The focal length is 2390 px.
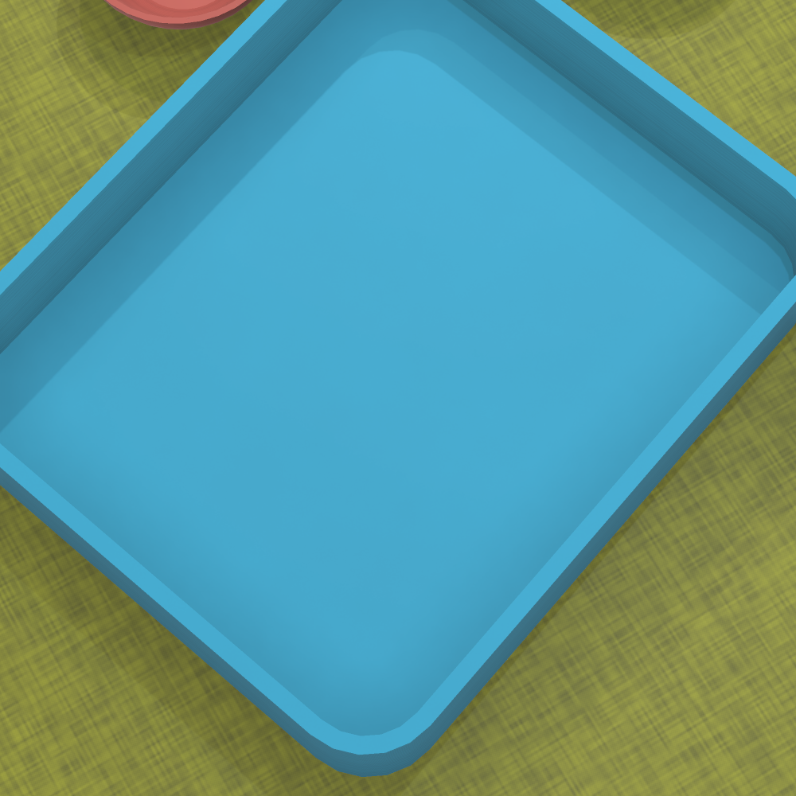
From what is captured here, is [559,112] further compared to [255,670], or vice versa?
[559,112]

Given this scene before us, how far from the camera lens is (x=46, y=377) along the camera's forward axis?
3.414 ft

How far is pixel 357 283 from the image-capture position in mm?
1053

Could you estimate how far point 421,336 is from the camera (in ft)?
3.43

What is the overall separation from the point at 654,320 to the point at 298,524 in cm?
18.0

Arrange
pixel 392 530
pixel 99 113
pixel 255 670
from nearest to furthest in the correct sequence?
pixel 255 670 < pixel 392 530 < pixel 99 113

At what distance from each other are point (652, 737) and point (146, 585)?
0.22 m

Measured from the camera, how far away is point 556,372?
1.04m

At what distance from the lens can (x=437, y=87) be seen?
3.554 feet

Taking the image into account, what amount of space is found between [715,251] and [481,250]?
0.338 feet

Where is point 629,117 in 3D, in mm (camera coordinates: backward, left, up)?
(-1068, -103, 125)

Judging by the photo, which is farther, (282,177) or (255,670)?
(282,177)

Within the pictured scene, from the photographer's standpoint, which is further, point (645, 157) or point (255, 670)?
point (645, 157)

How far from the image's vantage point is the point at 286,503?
1.02 m

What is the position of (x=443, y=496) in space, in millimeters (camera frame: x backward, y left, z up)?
(-1022, -20, -42)

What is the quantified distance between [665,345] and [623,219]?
0.204 ft

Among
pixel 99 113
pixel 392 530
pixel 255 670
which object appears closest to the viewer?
pixel 255 670

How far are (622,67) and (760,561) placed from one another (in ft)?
0.72

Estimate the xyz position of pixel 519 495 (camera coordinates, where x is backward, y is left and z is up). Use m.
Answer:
(-1.022, -0.052, -0.042)

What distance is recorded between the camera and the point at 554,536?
101.6 centimetres

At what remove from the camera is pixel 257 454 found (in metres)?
1.03

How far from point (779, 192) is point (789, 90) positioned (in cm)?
8.5

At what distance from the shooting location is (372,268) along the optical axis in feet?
3.46
